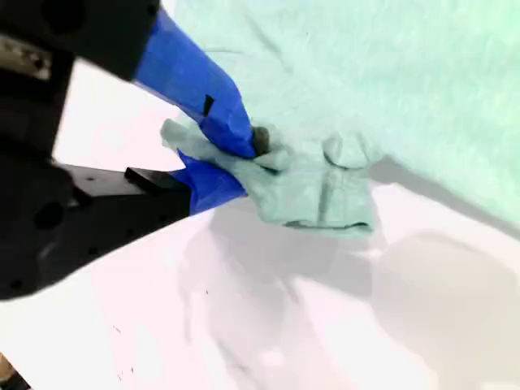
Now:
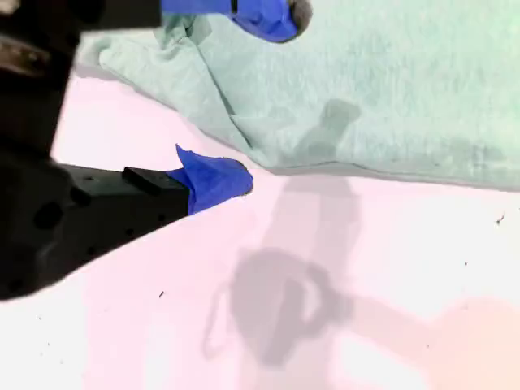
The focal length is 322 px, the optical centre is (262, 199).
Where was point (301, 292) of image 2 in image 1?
out of view
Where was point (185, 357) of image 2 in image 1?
out of view
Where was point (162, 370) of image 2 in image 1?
out of view
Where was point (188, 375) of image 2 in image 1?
out of view
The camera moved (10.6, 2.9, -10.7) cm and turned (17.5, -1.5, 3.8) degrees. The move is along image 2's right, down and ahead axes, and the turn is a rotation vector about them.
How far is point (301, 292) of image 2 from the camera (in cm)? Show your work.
In image 1: out of view, so can't triangulate
Depth by eye ≈ 13.1 cm
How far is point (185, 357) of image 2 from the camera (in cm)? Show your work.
In image 1: out of view, so can't triangulate
Depth by eye ≈ 16.5 cm
